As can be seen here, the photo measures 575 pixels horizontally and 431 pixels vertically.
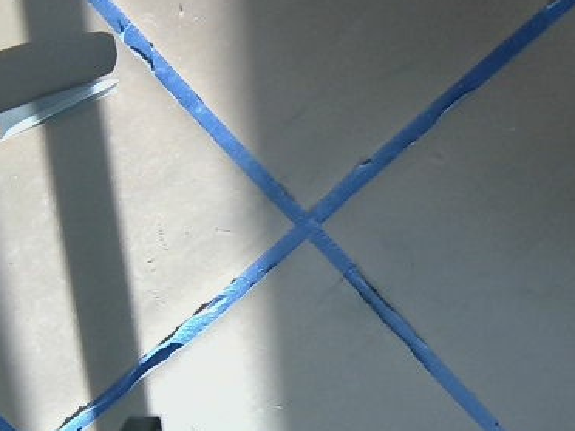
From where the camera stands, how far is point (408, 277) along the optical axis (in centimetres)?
41.2

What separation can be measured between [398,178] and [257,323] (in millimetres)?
120

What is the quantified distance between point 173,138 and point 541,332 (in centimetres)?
23.8

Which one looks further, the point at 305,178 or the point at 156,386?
the point at 156,386

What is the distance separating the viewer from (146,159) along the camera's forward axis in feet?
1.36

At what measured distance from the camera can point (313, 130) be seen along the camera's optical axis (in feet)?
1.31

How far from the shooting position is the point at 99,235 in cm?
42.9

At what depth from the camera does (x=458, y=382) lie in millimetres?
423

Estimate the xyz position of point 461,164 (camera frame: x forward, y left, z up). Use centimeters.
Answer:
(39.5, -9.6, 2.8)

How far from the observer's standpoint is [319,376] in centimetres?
43.2

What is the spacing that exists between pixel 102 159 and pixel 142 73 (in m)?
0.06

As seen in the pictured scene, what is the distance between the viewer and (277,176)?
0.41 metres

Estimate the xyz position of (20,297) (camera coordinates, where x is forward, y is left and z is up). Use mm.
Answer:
(443, 160, -50)

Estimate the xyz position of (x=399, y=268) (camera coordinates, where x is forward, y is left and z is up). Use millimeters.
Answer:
(412, -64, -30)

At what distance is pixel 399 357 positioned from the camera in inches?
16.66

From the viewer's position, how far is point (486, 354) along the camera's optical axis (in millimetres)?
417

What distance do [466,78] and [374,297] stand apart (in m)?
0.13

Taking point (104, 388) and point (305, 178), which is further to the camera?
point (104, 388)

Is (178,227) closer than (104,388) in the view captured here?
Yes

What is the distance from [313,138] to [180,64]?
83 mm

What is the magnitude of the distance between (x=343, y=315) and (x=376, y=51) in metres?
0.15
